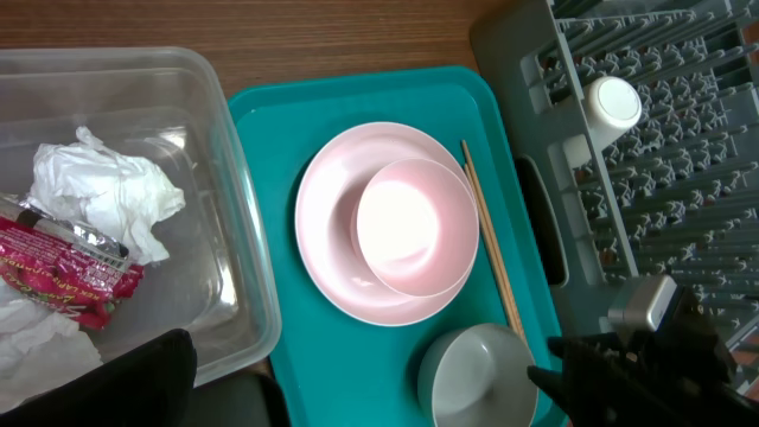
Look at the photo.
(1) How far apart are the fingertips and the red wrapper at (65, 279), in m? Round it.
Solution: 0.23 metres
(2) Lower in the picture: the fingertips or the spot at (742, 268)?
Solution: the fingertips
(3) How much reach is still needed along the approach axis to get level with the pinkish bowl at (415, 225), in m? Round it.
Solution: 0.26 metres
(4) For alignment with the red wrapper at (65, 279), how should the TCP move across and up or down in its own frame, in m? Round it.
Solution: left 0.19 metres / down 0.06 metres
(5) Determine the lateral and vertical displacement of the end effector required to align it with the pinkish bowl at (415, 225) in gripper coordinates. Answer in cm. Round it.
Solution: right 3 centimetres / down 10 centimetres
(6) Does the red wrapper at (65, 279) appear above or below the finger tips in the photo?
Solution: above
